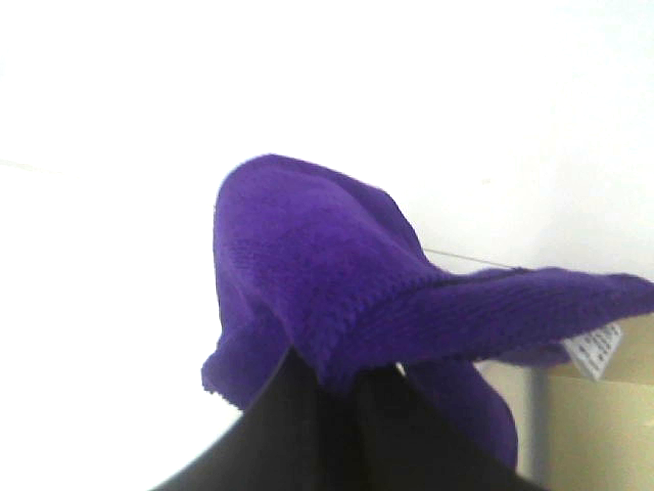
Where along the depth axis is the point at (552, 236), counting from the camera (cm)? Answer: 55.2cm
